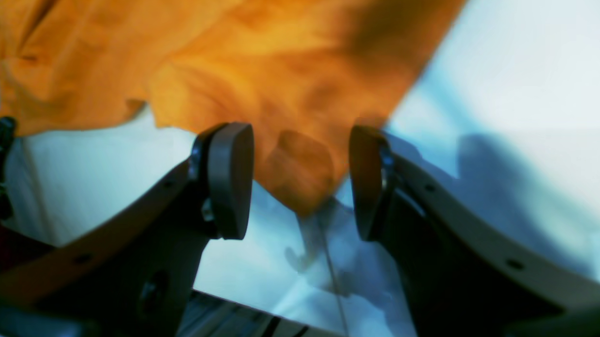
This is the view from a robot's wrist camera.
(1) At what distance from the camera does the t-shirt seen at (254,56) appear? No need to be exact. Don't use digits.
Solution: one hundred thirty-six millimetres
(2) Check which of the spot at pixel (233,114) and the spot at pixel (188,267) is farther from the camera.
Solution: the spot at pixel (233,114)
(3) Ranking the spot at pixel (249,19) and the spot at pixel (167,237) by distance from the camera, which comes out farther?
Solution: the spot at pixel (249,19)
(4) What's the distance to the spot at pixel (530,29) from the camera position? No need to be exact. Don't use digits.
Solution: eighty-two millimetres
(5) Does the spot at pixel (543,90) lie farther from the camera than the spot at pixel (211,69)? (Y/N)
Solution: N
